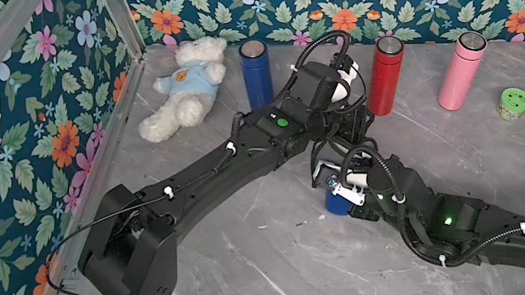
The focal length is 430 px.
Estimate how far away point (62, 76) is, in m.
0.943
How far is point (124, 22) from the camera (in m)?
1.166
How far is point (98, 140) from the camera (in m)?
1.086
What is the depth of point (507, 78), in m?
1.162
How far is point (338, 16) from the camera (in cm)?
117.8
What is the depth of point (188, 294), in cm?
82.6
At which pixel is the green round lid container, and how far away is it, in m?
(514, 102), 1.045 m
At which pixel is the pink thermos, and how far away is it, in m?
(471, 46), 0.933 m
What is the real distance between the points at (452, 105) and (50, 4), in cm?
94.2
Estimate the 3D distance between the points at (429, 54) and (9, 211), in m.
1.027
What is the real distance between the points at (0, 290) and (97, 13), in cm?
63.1
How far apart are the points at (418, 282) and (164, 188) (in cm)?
57.3
